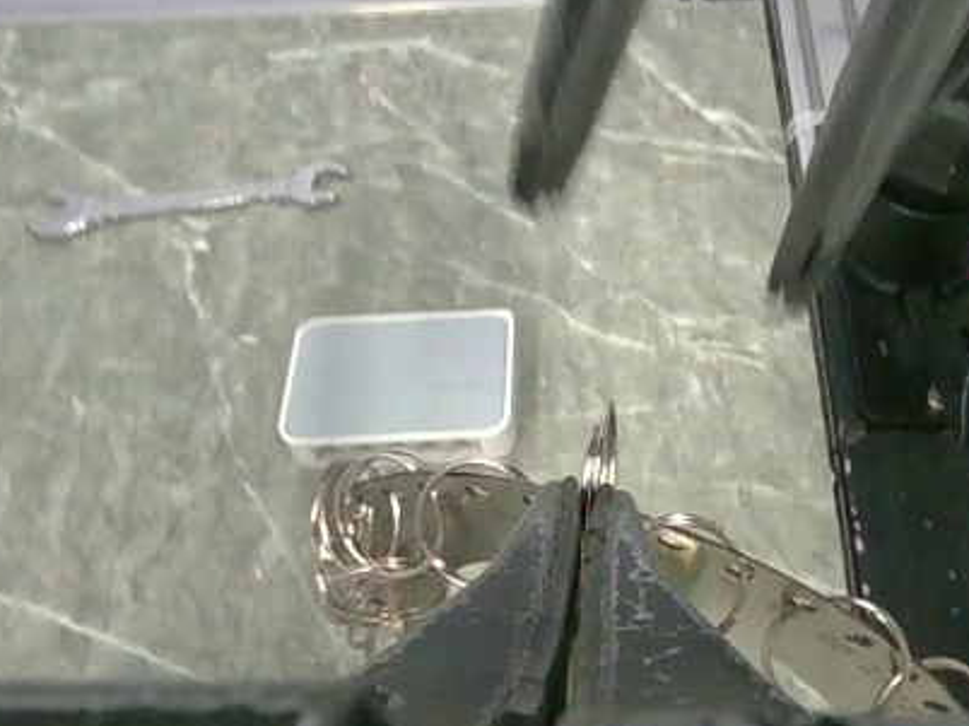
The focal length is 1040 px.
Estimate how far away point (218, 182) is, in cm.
58.3
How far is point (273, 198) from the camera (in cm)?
57.3
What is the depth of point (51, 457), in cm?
48.3
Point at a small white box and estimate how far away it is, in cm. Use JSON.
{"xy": [401, 377], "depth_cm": 47.7}
